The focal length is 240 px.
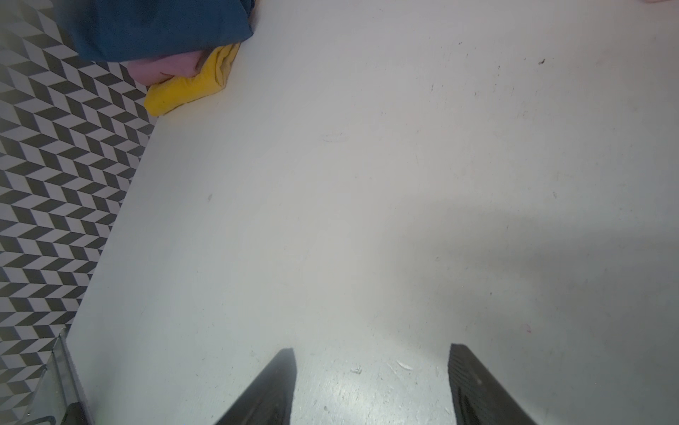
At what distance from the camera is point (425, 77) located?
199 millimetres

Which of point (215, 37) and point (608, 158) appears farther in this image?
point (215, 37)

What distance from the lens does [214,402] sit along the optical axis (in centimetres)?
22.0

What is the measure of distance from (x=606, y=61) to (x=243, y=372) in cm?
33.5

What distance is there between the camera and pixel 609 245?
0.394 ft

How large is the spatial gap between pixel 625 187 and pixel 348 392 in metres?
0.195

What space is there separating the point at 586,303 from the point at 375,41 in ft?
0.832

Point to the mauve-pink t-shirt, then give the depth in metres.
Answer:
(161, 69), 0.387 metres

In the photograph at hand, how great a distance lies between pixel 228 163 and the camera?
308 mm

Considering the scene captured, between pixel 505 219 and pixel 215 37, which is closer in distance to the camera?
pixel 505 219

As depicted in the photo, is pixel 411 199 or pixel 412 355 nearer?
pixel 412 355

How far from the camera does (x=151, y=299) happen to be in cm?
31.6

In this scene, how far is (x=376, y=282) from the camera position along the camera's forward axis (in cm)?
17.3

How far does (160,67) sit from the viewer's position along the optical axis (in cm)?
38.5

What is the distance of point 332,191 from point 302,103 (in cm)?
11.8

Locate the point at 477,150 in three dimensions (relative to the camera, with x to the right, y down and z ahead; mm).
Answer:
(90, -43, 163)

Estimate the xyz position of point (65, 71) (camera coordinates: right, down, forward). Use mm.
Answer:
(-508, -247, 430)

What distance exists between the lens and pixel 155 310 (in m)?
0.304
